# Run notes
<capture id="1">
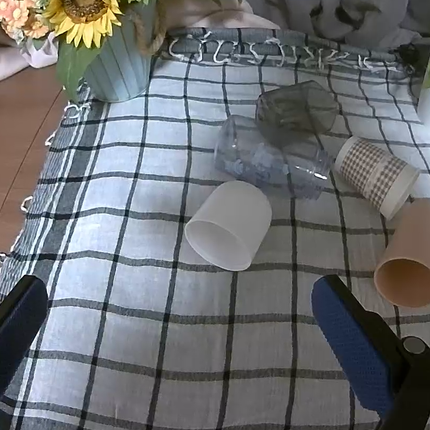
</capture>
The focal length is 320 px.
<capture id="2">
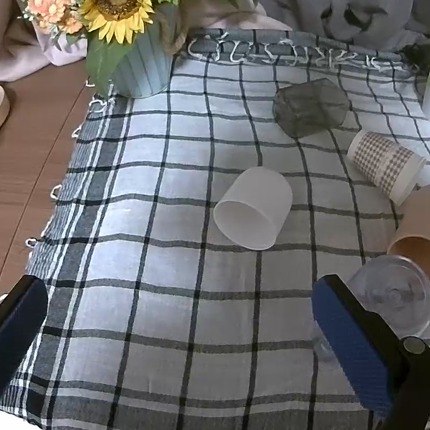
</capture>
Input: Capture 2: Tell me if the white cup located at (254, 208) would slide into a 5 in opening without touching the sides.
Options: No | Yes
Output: Yes
